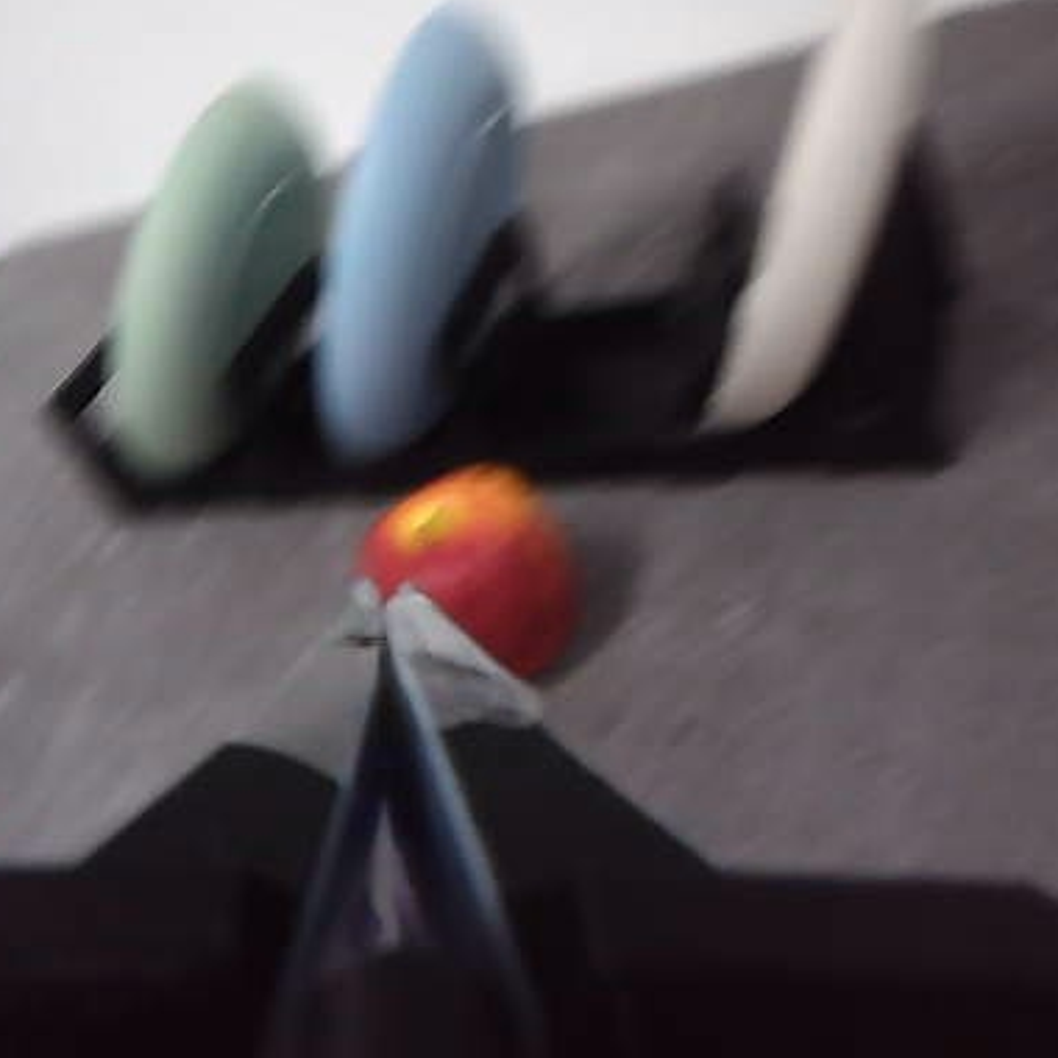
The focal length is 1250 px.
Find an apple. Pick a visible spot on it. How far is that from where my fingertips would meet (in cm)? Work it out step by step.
Where the fingertips would meet: pixel (385, 627), depth ≈ 13.4 cm
Apple: pixel (471, 563), depth ≈ 40.9 cm
Ahead = object depth - fingertip depth = 40.9 - 13.4 = 27.5 cm
Right of the fingertips ≈ 2.8 cm
Down from the fingertips ≈ 3.2 cm
Straight-line distance = √(ahead² + right² + down²) = √(27.5² + 2.8² + 3.2²) = 27.8 cm
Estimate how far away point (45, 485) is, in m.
0.72
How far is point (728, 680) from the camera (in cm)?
40.5
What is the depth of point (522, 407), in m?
0.57
